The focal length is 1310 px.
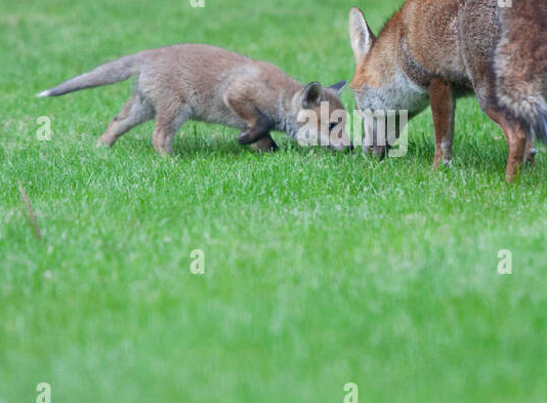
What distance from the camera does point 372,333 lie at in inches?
196

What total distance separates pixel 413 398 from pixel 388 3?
7775mm

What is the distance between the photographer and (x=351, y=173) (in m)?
7.52

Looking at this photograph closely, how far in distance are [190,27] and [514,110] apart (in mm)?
5088

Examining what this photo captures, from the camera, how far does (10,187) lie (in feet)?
23.9

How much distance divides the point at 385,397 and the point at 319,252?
60.9 inches

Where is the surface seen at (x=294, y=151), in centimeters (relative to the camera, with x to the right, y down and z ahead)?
(13, -31, 821)

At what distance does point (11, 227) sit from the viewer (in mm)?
6494

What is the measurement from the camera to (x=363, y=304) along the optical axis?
208 inches

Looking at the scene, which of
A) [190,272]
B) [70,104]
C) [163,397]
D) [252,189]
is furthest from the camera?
[70,104]

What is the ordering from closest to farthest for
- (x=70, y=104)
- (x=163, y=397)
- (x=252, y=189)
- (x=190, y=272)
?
(x=163, y=397) → (x=190, y=272) → (x=252, y=189) → (x=70, y=104)

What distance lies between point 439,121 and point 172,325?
114 inches

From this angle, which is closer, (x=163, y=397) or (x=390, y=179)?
(x=163, y=397)

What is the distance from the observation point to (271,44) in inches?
422

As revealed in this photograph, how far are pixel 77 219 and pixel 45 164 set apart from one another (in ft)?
4.12

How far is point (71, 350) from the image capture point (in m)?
4.94

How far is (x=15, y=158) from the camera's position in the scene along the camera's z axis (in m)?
7.90

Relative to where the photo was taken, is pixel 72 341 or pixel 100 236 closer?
pixel 72 341

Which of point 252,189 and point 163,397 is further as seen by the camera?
point 252,189

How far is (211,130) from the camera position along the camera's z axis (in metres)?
9.38

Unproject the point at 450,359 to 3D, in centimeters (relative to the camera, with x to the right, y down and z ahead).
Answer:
(64, 57, 475)

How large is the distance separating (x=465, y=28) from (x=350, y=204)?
116 cm

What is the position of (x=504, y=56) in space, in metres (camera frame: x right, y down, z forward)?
(1.19, -0.75, 6.70)
